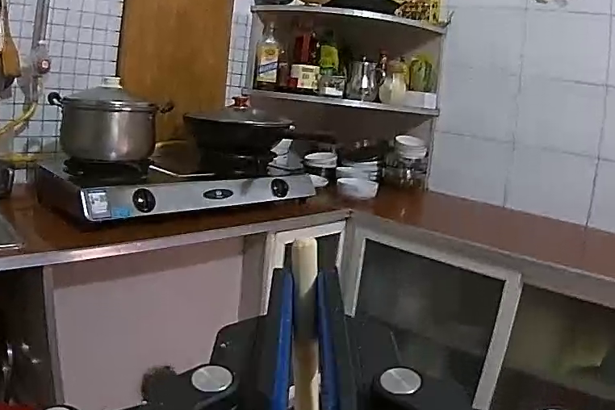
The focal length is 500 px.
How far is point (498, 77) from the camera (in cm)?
174.4
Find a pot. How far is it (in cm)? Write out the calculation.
Position in the image: (232, 130)
Edge pixels: (185, 123), (293, 128)
Size in the image = √((293 − 185)² + (128 − 123)²) = 108 px
Real size ≈ 30.4 cm
Depth = focal length × real size / size in the image = 500 × 30.4 / 108 = 140.7 cm
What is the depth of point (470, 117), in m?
1.824
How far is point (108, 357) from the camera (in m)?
1.001
